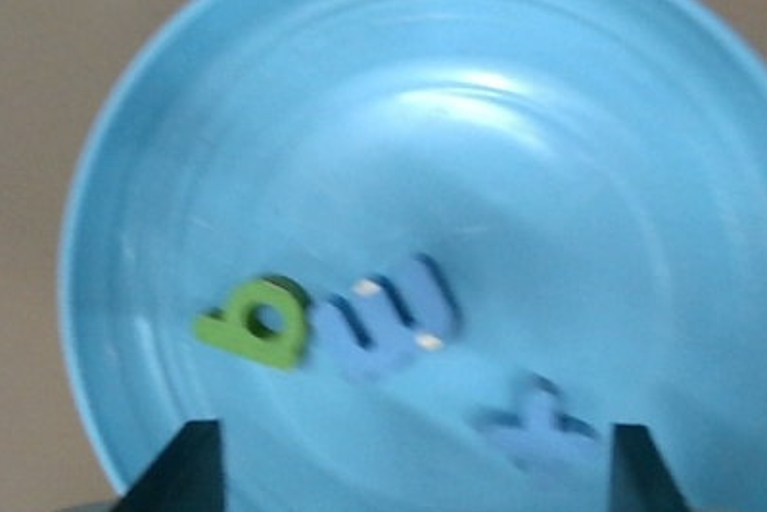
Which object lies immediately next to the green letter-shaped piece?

A blue piece with several prongs, resembling the letter m or w, lies immediately next to it.

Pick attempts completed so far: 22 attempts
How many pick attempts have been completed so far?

A total of 22 pick attempts have been completed so far.

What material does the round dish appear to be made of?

The round dish appears to be made of plastic.

Measure how far the blue plate at (649,127) is from the gripper's fingertips. Round it.

around 0.10 metres

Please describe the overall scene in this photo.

A round, light blue dish rests on a brownish surface and holds three letter-shaped pieces, one green and two blue. The dark tips of a gripper are visible at the bottom edge of the photo. The image is somewhat blurry, and light reflects off the upper part of the dish.

